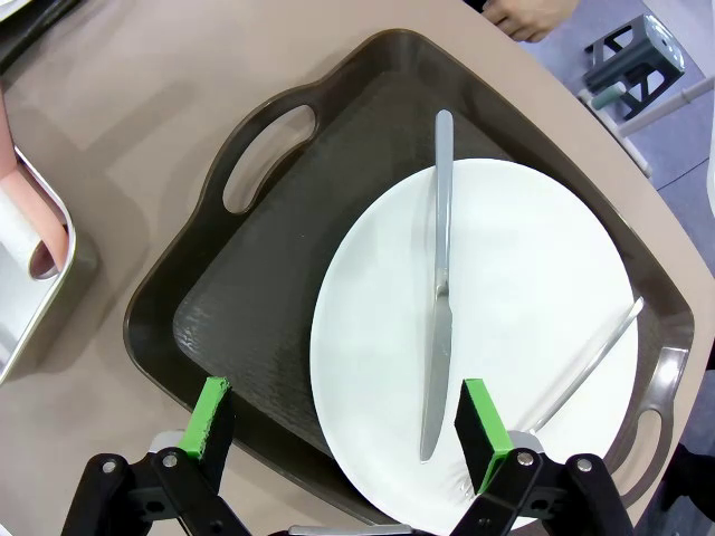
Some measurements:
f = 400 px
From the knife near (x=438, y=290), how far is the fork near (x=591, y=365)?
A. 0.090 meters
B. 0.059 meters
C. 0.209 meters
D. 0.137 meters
D. 0.137 meters
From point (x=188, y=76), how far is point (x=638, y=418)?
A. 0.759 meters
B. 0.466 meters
B. 0.466 meters
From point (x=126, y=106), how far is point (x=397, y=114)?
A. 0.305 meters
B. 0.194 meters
B. 0.194 meters
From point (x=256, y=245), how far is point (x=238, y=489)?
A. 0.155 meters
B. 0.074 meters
A. 0.155 meters
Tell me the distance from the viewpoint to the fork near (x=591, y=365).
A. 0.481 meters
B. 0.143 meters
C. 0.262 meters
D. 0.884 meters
C. 0.262 meters
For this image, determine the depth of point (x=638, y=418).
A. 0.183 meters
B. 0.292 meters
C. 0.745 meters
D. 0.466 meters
B. 0.292 meters
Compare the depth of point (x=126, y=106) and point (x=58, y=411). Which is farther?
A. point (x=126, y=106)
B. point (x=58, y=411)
A. point (x=126, y=106)
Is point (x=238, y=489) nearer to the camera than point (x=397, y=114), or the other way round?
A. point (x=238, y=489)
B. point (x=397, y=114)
A. point (x=238, y=489)
